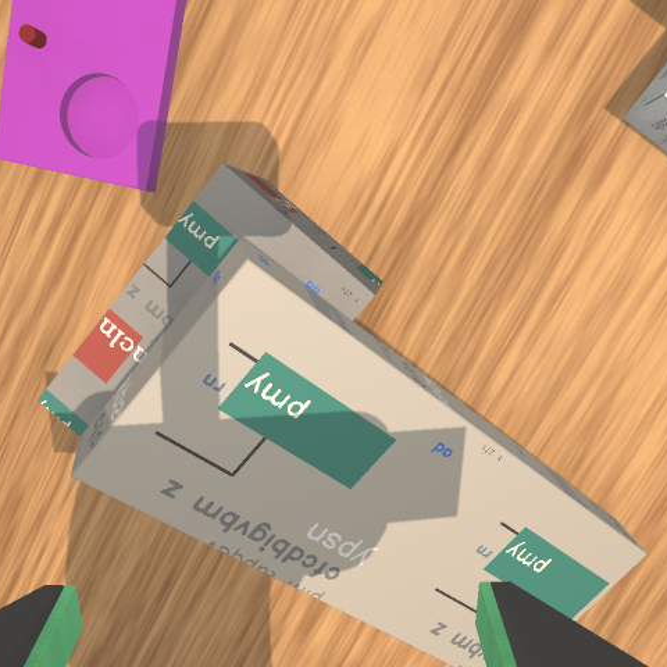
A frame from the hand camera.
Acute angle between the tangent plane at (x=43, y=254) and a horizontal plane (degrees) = 0
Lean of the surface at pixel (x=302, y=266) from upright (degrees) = 90
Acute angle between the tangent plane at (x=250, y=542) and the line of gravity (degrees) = 66
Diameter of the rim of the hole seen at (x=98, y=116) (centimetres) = 3
